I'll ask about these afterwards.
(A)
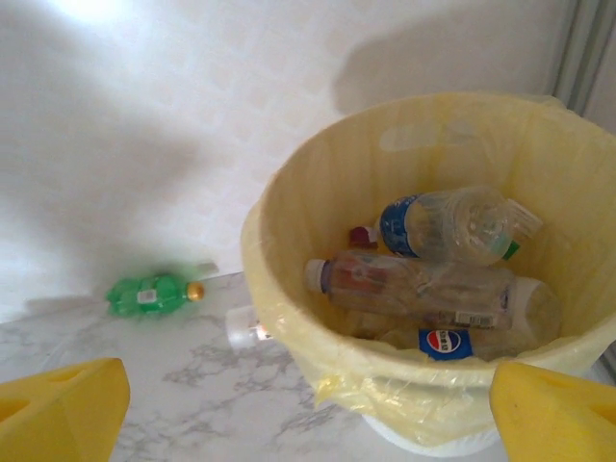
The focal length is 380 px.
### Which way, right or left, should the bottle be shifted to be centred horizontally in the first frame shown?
Right.

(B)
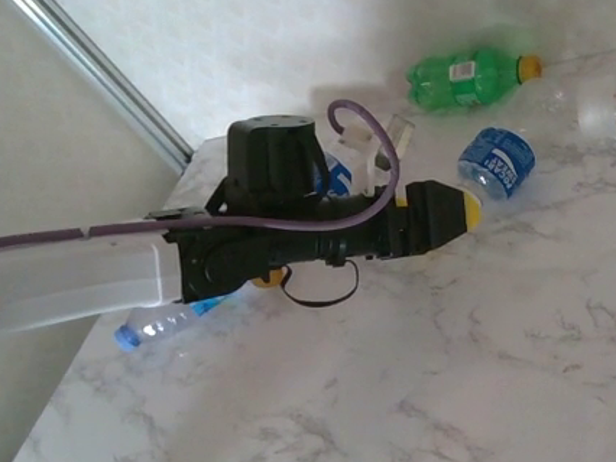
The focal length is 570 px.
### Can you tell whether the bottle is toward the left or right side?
Right.

